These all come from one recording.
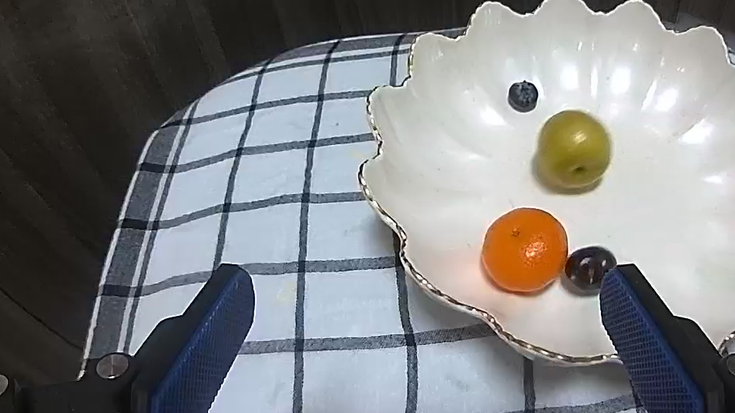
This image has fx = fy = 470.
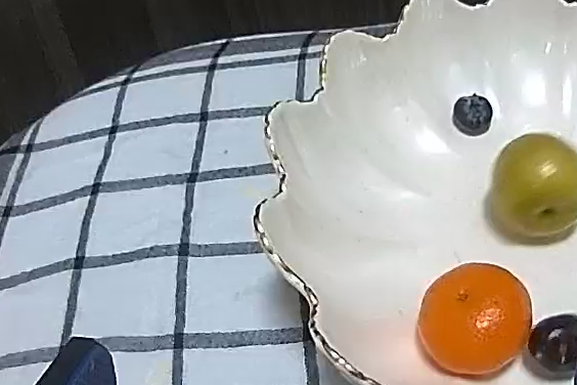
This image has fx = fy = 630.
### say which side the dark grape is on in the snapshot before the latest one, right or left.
right

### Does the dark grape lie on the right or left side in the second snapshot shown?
right

